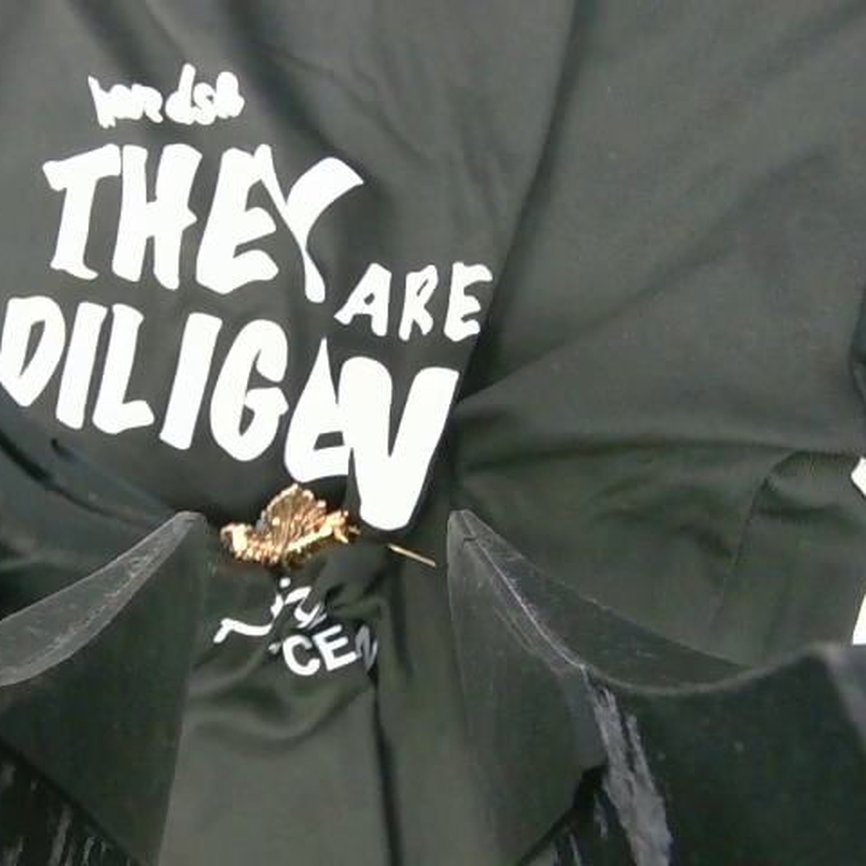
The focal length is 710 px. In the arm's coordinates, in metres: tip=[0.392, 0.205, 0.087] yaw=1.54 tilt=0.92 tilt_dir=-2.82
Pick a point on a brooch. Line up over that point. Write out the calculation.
Brooch: pixel (289, 525)
Going straight down, the gripper lands at: (411, 502)
Error right in the image ~ -0.036 m
Error up in the image ~ -0.008 m
Image right, in the arm's axes = (cos(yaw), sin(yaw)) = (cos(1.54), sin(1.54)) = (0.031, 1.000)
Image up, in the arm's axes = (-sin(yaw), cos(yaw)) = (-1.000, 0.031)
Move = error right * image right + error up * image up = -0.036 * (0.031, 1.000) + (-0.008) * (-1.000, 0.031) = (0.007, -0.036) m
Target = tip + move = (0.392, 0.205) + (0.007, -0.036) = (0.399, 0.169) m
Length of the move = sqrt(0.007**2 + (-0.036)**2) = 0.037 m
Lined up before the move (within 0.02 m)? 0.037 >= 0.02, so no
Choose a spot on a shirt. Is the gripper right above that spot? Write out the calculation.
Shirt: pixel (637, 271)
Going straight down, the gripper lands at: (411, 502)
Error right in the image ~ 0.058 m
Error up in the image ~ 0.061 m
Image right, in the arm's axes = (cos(yaw), sin(yaw)) = (cos(1.54), sin(1.54)) = (0.031, 1.000)
Image up, in the arm's axes = (-sin(yaw), cos(yaw)) = (-1.000, 0.031)
Move = error right * image right + error up * image up = 0.058 * (0.031, 1.000) + 0.061 * (-1.000, 0.031) = (-0.059, 0.060) m
Target = tip + move = (0.392, 0.205) + (-0.059, 0.060) = (0.333, 0.265) m
Length of the move = sqrt((-0.059)**2 + 0.060**2) = 0.084 m
Lined up (within 0.02 m)? 0.084 >= 0.02, so no
